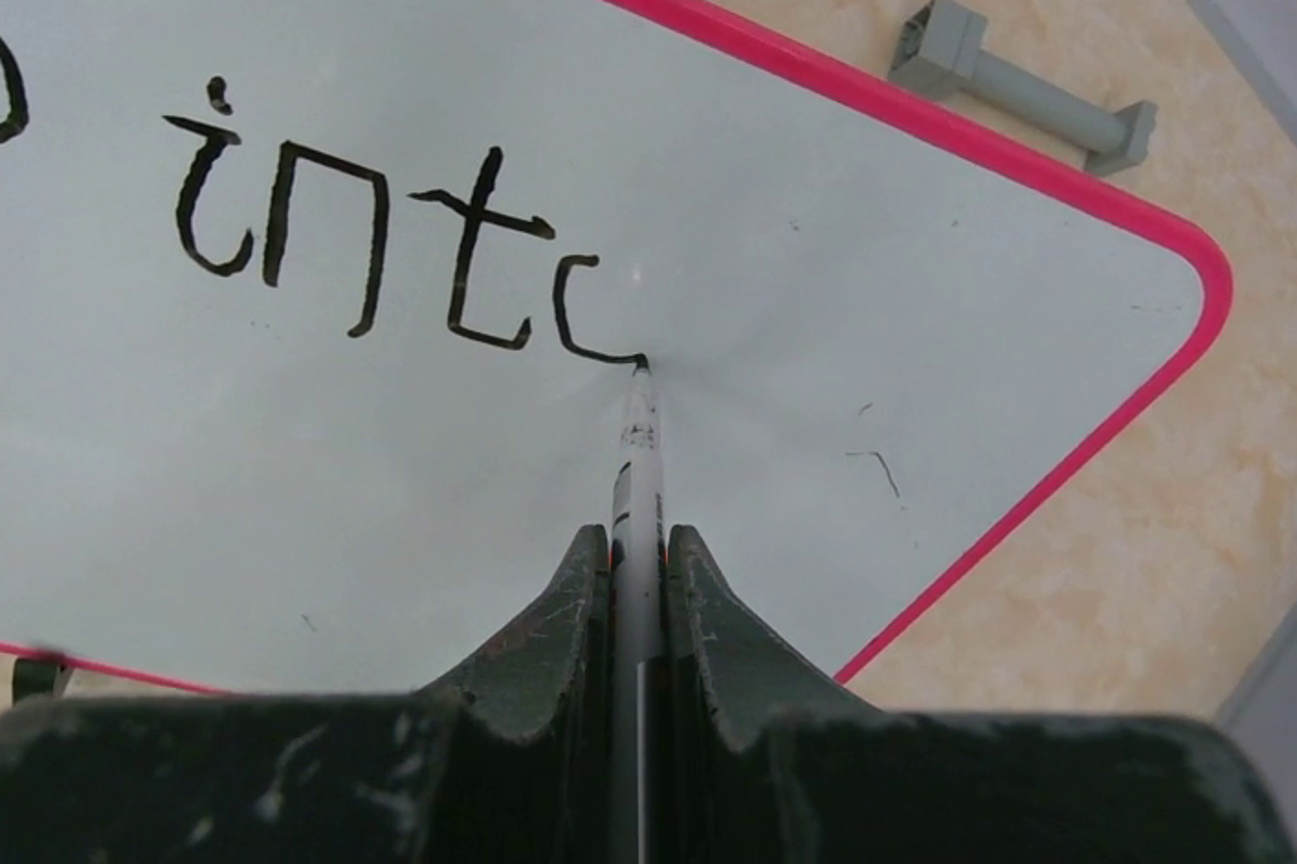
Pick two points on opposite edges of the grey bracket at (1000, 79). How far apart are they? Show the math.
Real size ≈ 14.0 cm
Edge pixels: (903, 31), (1145, 152)
Apparent size = √((1145 − 903)² + (152 − 31)²) = 271 px
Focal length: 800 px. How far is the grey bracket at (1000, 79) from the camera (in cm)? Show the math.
Depth = focal length × real size / apparent size = 800 × 14.0 / 271 = 41.3 cm
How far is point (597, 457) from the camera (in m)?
0.211
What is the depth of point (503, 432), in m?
0.206
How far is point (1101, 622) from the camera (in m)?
0.442
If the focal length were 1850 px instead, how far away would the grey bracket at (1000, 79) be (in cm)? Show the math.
Depth = focal length × real size / apparent size = 1850 × 14.0 / 271 = 95.6 cm
